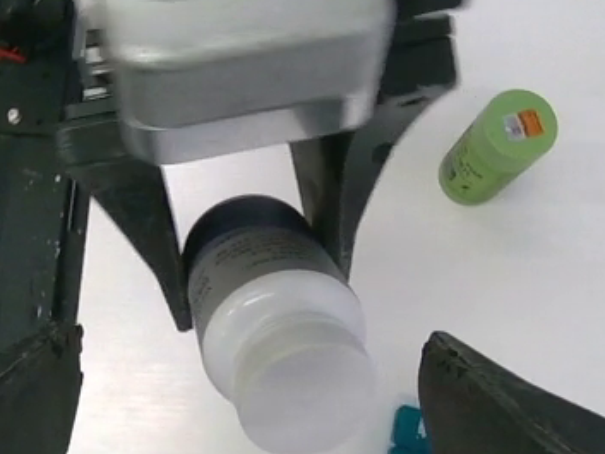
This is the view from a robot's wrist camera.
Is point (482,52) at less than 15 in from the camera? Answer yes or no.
no
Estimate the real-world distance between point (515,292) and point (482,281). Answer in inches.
1.0
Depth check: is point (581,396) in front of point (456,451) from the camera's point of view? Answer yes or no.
no
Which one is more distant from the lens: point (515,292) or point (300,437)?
point (515,292)
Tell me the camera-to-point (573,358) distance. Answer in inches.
20.3
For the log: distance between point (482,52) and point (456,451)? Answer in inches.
19.9
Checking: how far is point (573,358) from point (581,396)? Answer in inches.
1.1
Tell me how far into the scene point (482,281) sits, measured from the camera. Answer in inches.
20.7
